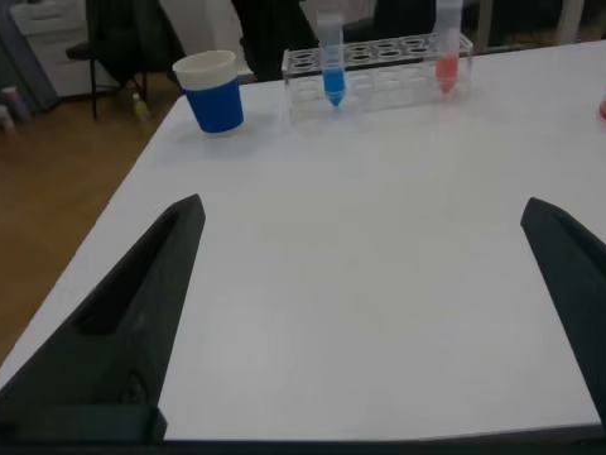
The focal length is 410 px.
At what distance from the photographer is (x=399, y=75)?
0.575 meters

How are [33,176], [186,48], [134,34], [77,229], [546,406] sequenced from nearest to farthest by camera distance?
[546,406]
[77,229]
[33,176]
[134,34]
[186,48]

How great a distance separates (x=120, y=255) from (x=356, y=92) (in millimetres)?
353

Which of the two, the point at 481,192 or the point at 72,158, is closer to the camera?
the point at 481,192

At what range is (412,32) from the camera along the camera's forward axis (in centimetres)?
112.5

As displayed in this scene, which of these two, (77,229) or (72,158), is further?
(72,158)

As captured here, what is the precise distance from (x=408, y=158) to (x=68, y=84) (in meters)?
3.206

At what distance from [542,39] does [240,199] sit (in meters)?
3.116

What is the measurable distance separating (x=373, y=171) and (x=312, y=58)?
0.219 meters

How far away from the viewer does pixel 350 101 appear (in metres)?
0.565

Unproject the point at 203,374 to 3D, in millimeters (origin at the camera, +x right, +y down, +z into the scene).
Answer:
(-65, 98, 276)

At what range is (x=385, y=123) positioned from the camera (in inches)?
20.02

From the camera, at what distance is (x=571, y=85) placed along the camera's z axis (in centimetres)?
51.4

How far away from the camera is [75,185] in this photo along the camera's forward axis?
80.19 inches

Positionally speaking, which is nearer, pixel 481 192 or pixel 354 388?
pixel 354 388

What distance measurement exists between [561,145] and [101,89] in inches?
125.11

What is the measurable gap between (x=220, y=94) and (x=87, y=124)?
8.134ft

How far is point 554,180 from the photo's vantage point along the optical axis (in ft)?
1.223

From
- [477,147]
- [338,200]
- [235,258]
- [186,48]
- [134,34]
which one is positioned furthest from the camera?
[186,48]

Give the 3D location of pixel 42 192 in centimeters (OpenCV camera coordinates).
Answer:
(-124.3, -16.7, 202.9)

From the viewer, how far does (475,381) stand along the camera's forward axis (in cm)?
23.9

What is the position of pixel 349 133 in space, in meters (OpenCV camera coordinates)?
(0.058, -0.116, 0.501)

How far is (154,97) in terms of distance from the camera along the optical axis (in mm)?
2827
